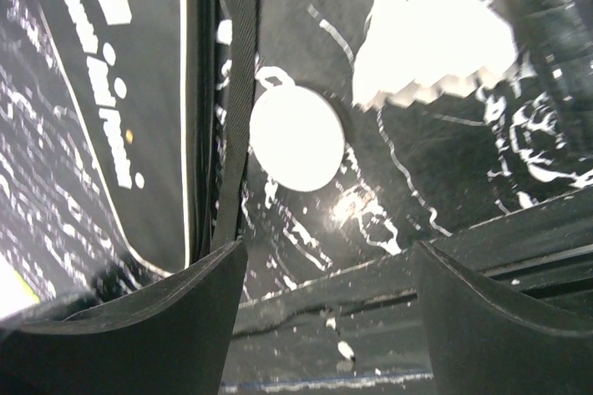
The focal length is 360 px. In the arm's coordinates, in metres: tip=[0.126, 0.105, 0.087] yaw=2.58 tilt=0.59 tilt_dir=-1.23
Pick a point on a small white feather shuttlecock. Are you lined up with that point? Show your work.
Small white feather shuttlecock: at (439, 42)
Going straight down, the gripper lands at: (394, 179)
Offset right in the picture ≈ 0.026 m
Offset up in the picture ≈ 0.078 m
Picture right, in the arm's axes = (cos(yaw), sin(yaw)) = (cos(2.58), sin(2.58)) = (-0.846, 0.533)
Picture up, in the arm's axes = (-sin(yaw), cos(yaw)) = (-0.533, -0.846)
Move = offset right × picture right + offset up × picture up = 0.026 × (-0.846, 0.533) + 0.078 × (-0.533, -0.846) = (-0.064, -0.052) m
Goal = tip + move = (0.126, 0.105) + (-0.064, -0.052) = (0.062, 0.053) m
Distance to move = √((-0.064)² + (-0.052)²) = 0.082 m
Lined up (within 0.02 m)? 0.082 ≥ 0.02, so no
